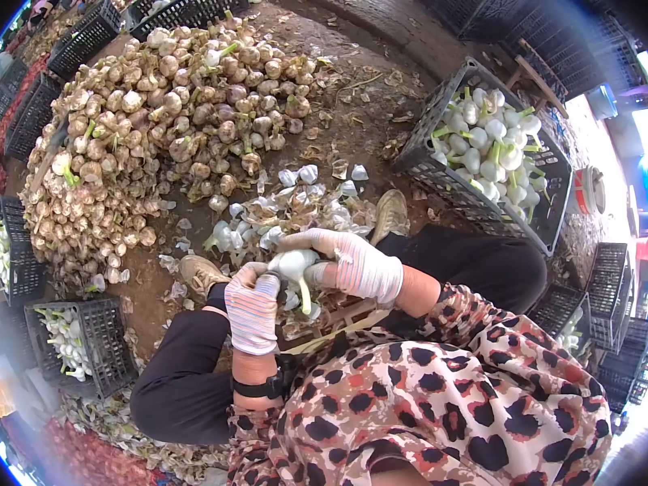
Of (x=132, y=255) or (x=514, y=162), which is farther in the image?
(x=132, y=255)

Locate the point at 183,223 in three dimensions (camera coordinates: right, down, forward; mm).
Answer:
(-432, -62, 683)

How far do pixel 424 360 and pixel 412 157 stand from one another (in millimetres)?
447

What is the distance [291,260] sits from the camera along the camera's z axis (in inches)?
12.65

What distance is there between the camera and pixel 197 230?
0.688 metres

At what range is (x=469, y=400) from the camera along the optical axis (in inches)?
6.26

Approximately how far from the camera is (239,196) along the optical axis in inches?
26.38

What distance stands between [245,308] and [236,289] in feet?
0.092

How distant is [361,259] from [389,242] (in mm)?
354

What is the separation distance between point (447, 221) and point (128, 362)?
1.206m

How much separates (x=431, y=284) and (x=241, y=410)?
12.63 inches

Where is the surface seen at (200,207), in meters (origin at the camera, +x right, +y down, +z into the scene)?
(-0.370, -0.107, 0.678)

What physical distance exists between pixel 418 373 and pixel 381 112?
72.6cm

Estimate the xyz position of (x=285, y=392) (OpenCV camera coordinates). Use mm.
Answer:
(-59, 233, 336)

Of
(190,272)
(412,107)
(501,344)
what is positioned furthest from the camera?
(412,107)

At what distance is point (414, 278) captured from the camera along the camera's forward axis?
30.7cm

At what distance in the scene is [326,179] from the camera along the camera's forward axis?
2.301ft

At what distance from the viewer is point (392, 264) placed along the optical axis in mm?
306

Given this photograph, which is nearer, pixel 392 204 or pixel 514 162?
pixel 514 162

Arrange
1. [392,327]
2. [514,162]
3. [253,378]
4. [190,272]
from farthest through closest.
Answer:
[190,272] > [514,162] > [392,327] > [253,378]

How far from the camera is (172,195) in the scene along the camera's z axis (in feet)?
2.197

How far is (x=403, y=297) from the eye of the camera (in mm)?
304
